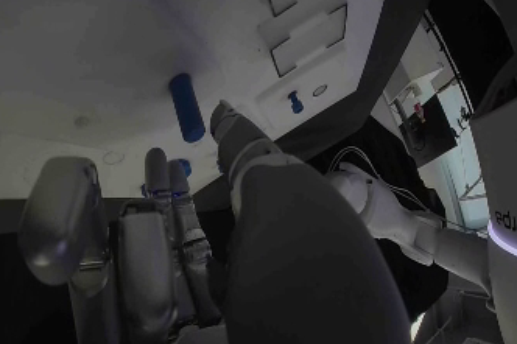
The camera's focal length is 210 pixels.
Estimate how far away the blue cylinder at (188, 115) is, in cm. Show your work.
True size ≈ 4.0 cm
Opposite edges: (177, 74), (196, 140)
Apparent size = √((196 − 177)² + (140 − 74)²) = 69 px
Distance from the camera = focal length × true size / apparent size = 210 × 4.0 / 69 = 12.2 cm
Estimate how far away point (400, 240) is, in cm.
47.3
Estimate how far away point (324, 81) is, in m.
0.235
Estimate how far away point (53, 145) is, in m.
0.127
